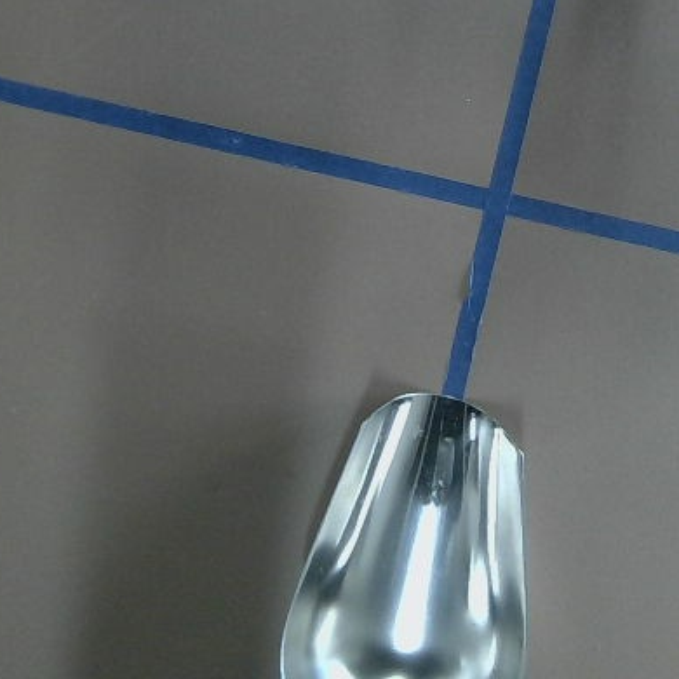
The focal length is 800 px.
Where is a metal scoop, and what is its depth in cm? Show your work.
Position in the image: (410, 592)
Edge pixels: (317, 536), (523, 536)
Size in the image = 523 − 317 = 206 px
True size ≈ 8.7 cm
Depth = focal length × true size ÷ size in the image = 800 × 8.7 ÷ 206 = 33.8 cm
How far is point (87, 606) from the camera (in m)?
0.353
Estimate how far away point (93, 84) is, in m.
0.351
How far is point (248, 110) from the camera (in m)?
0.353
